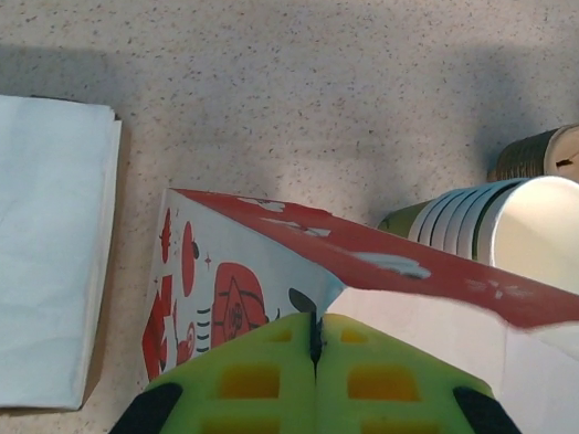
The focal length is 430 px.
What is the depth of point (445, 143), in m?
0.45
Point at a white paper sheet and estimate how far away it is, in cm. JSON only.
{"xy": [34, 157], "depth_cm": 29.1}
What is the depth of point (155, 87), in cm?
37.7
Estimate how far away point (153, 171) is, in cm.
36.8
